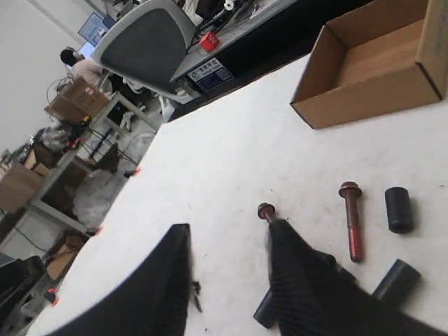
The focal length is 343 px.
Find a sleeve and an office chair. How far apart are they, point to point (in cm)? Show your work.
Sleeve: pixel (398, 209), depth ≈ 28.1 cm
Office chair: pixel (143, 42), depth ≈ 116.7 cm
Gap across the image ≈ 59.7 cm
Depth gap = 116.7 − 28.1 = 88.6 cm
Straight-line distance = √(gap across the image² + depth gap²) = √(59.7² + 88.6²) = 106.8 cm
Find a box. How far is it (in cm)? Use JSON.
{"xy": [364, 90], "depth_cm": 37.4}
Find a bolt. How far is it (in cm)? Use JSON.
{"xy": [350, 220], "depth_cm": 31.5}
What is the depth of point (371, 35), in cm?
50.9
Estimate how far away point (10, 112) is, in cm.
359.9
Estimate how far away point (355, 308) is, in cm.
6.8
